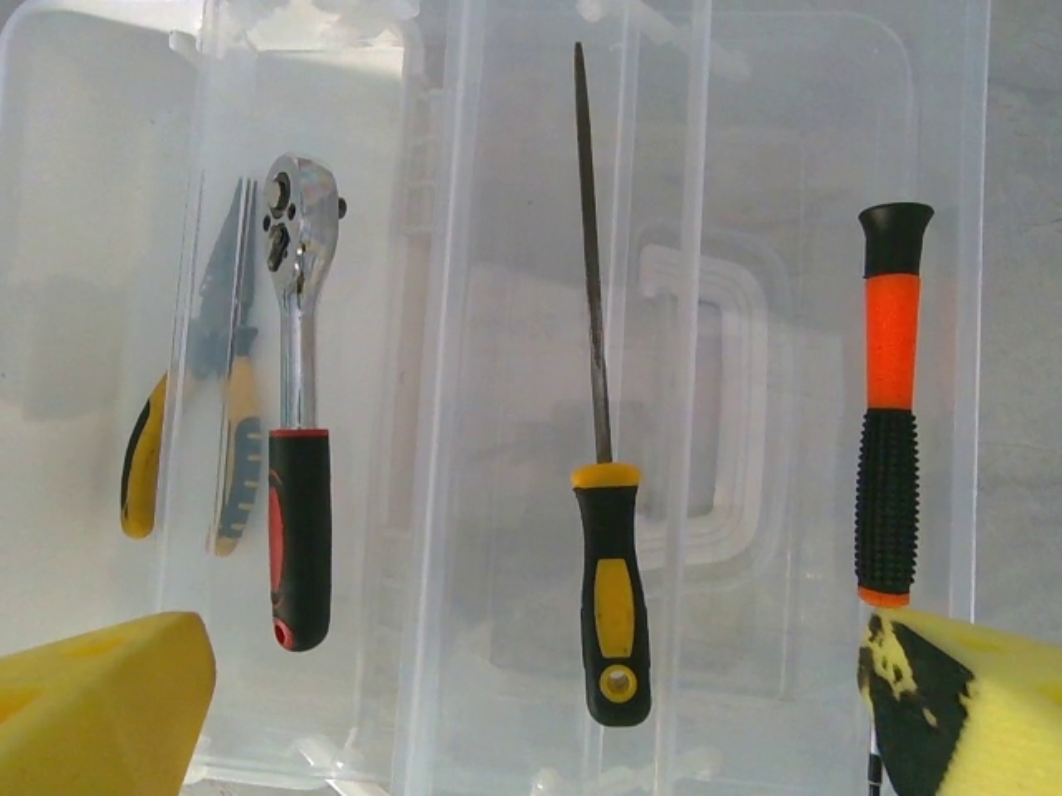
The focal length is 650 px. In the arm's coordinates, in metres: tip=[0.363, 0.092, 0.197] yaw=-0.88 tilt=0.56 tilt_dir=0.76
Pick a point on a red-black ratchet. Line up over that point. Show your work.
Red-black ratchet: at (299, 498)
Spot straight below the gripper: (552, 528)
Gap right in the image ≈ -0.073 m
Gap up in the image ≈ 0.016 m
Image right, in the arm's axes = (cos(yaw), sin(yaw)) = (cos(-0.88), sin(-0.88)) = (0.637, -0.771)
Image up, in the arm's axes = (-sin(yaw), cos(yaw)) = (0.771, 0.637)
Move = gap right * image right + gap up * image up = -0.073 * (0.637, -0.771) + 0.016 * (0.771, 0.637) = (-0.034, 0.066) m
New position = tip + move = (0.363, 0.092) + (-0.034, 0.066) = (0.329, 0.158) m
Length of the move = sqrt((-0.034)^2 + 0.066^2) = 0.074 m
Lined up before the move (within 0.02 m)? 0.074 >= 0.02, so no
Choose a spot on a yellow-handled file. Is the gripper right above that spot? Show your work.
Yellow-handled file: at (609, 581)
Spot straight below the gripper: (552, 528)
Gap right in the image ≈ 0.016 m
Gap up in the image ≈ -0.001 m
Image right, in the arm's axes = (cos(yaw), sin(yaw)) = (cos(-0.88), sin(-0.88)) = (0.637, -0.771)
Image up, in the arm's axes = (-sin(yaw), cos(yaw)) = (0.771, 0.637)
Move = gap right * image right + gap up * image up = 0.016 * (0.637, -0.771) + (-0.001) * (0.771, 0.637) = (0.009, -0.013) m
New position = tip + move = (0.363, 0.092) + (0.009, -0.013) = (0.372, 0.079) m
Length of the move = sqrt(0.009^2 + (-0.013)^2) = 0.016 m
Lined up (within 0.02 m)? 0.016 < 0.02, so yes
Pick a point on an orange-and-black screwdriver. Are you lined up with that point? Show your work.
Orange-and-black screwdriver: at (888, 415)
Spot straight below the gripper: (552, 528)
Gap right in the image ≈ 0.080 m
Gap up in the image ≈ 0.036 m
Image right, in the arm's axes = (cos(yaw), sin(yaw)) = (cos(-0.88), sin(-0.88)) = (0.637, -0.771)
Image up, in the arm's axes = (-sin(yaw), cos(yaw)) = (0.771, 0.637)
Move = gap right * image right + gap up * image up = 0.080 * (0.637, -0.771) + 0.036 * (0.771, 0.637) = (0.079, -0.039) m
New position = tip + move = (0.363, 0.092) + (0.079, -0.039) = (0.442, 0.053) m
Length of the move = sqrt(0.079^2 + (-0.039)^2) = 0.088 m
Lined up (within 0.02 m)? 0.088 >= 0.02, so no
